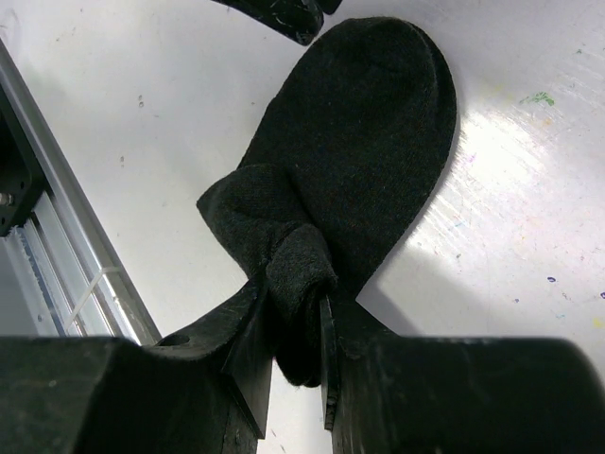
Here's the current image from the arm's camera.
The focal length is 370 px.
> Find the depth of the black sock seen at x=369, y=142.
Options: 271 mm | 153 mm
153 mm
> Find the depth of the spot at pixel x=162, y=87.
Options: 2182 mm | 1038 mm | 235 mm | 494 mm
235 mm
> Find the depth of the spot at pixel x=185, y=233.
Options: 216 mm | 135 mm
216 mm
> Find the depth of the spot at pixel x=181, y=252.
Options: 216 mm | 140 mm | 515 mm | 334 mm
216 mm
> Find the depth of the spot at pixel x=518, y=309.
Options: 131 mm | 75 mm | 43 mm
131 mm
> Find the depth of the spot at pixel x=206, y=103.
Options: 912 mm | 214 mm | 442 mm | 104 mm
214 mm
